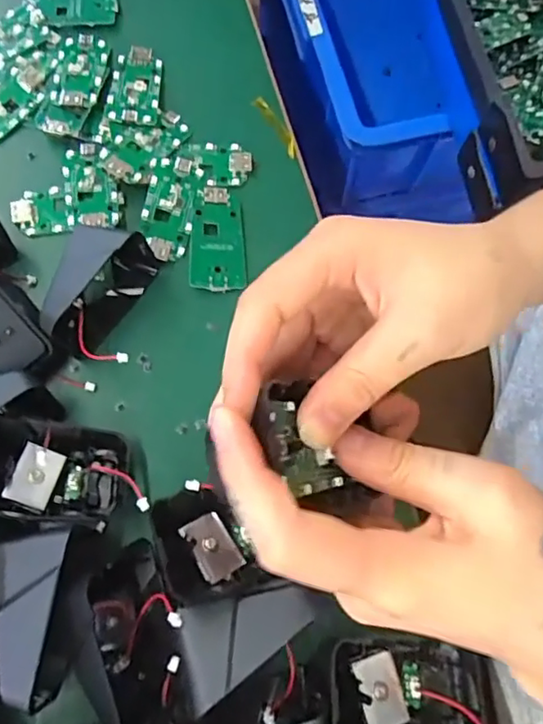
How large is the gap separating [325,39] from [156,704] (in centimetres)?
51.2

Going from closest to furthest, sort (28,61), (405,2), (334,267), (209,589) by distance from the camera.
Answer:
(334,267), (209,589), (28,61), (405,2)

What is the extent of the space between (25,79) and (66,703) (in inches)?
13.61

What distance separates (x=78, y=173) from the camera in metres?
0.332

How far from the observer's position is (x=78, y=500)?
11.23 inches

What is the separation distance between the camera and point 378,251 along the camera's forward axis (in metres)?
0.212

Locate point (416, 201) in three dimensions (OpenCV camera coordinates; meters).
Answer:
(0.153, -0.174, 0.618)

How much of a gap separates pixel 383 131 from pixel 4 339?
14.11 inches

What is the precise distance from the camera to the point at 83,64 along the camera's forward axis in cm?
35.1

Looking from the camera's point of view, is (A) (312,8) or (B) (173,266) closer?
(B) (173,266)

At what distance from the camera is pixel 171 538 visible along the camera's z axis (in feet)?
0.897

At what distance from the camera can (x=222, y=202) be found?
33.7cm

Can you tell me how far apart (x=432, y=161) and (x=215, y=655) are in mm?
506

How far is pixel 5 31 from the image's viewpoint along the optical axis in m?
0.356

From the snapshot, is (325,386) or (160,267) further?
(160,267)

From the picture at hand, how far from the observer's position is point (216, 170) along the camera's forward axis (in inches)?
13.58

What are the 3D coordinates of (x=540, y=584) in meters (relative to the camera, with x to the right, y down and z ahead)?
(0.083, 0.068, 0.200)

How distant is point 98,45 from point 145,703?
0.370 m

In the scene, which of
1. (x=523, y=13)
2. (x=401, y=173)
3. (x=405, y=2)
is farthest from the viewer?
(x=405, y=2)

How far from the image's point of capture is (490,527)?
0.647 ft

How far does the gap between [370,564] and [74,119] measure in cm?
29.8

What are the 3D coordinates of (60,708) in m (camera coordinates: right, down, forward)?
(-0.097, 0.155, 0.281)

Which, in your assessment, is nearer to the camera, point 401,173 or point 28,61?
point 28,61
